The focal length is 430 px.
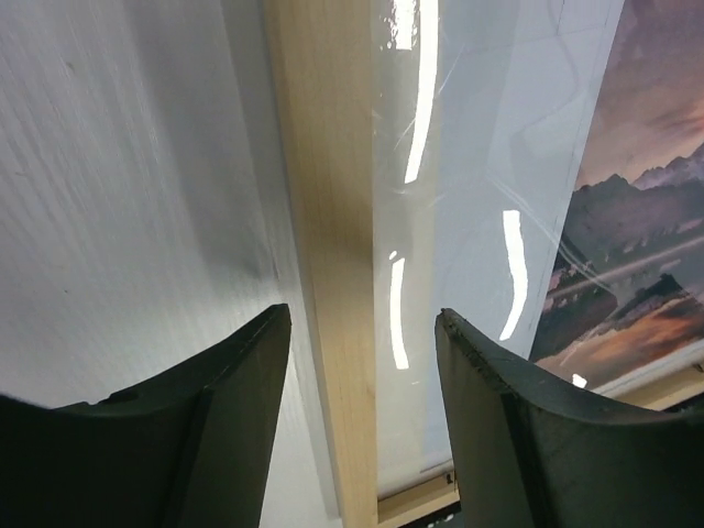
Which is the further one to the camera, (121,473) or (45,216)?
(45,216)

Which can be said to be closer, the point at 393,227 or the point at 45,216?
the point at 45,216

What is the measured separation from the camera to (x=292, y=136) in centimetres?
11.4

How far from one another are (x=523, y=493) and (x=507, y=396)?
0.61 inches

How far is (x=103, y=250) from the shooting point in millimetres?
125

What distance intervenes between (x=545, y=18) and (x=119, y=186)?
0.14 metres

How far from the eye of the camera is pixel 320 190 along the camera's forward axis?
0.13 meters

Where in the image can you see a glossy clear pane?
(473, 165)

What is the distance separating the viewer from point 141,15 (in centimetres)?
9.6

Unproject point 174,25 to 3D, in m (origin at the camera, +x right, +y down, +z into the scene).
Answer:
(-0.043, -0.056, 0.099)

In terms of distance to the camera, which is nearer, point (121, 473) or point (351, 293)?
point (121, 473)

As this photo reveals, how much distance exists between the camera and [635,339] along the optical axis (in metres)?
0.30

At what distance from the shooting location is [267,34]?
0.345ft

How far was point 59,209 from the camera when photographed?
0.374 feet

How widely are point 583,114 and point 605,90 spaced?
0.01 m

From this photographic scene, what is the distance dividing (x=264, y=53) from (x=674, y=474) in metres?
0.12

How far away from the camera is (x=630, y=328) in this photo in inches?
11.19

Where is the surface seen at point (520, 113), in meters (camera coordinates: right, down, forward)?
(0.057, -0.053, 0.149)
